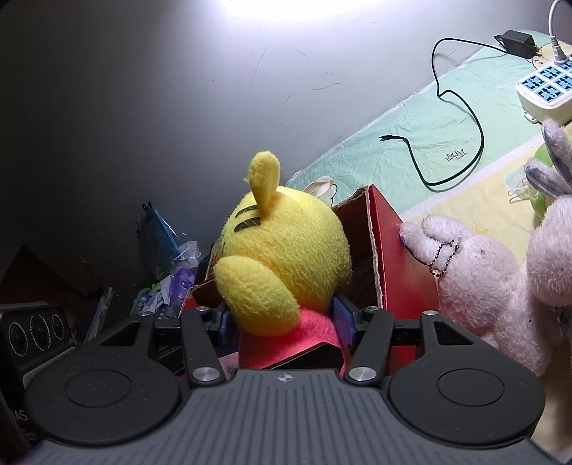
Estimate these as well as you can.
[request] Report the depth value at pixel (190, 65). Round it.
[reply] About 51 centimeters.
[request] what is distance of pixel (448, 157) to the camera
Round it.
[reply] Looks like 31 centimeters.
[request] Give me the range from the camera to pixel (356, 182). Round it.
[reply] Approximately 45 centimeters.
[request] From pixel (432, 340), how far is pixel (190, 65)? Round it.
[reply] It's about 67 centimeters.
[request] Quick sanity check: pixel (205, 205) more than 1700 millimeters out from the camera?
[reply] No
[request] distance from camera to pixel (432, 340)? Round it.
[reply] Looks like 7 centimeters.
